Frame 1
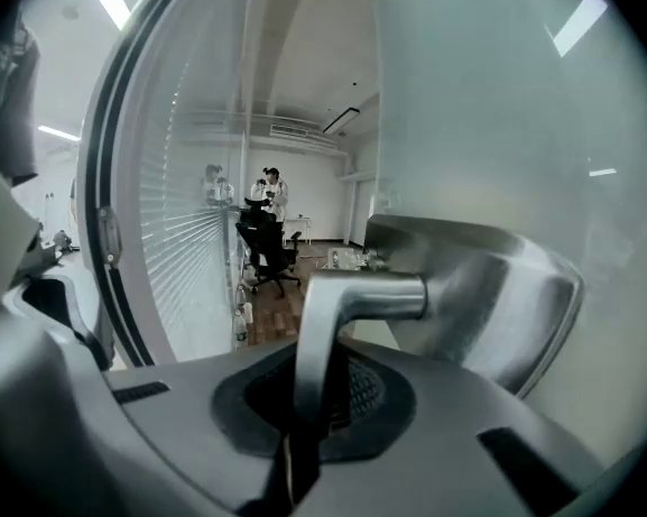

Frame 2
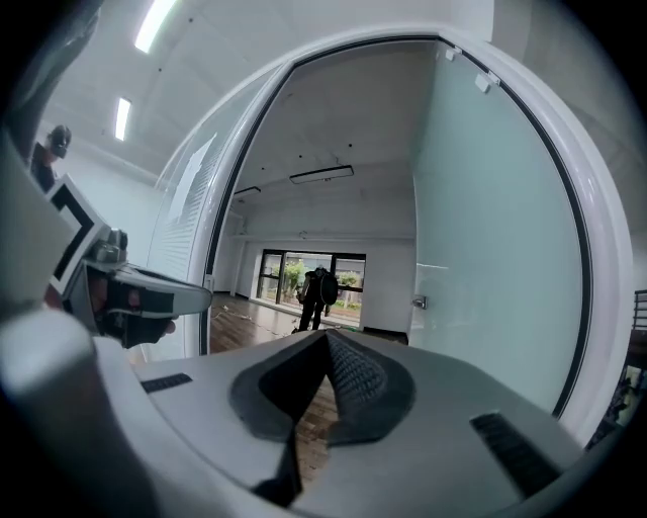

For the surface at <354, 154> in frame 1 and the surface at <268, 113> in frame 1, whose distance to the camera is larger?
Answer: The surface at <354, 154> in frame 1.
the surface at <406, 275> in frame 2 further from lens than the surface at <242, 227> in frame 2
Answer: No.
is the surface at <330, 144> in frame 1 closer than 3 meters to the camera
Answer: No.
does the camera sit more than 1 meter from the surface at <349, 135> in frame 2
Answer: Yes.
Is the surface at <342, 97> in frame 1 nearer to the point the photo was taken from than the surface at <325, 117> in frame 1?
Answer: Yes.
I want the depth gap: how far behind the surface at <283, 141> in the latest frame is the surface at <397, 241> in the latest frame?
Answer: 0.82 meters.
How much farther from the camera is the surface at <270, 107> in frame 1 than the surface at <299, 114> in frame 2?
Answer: 1.16 meters.
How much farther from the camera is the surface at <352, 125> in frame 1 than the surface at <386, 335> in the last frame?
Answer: 0.63 meters.
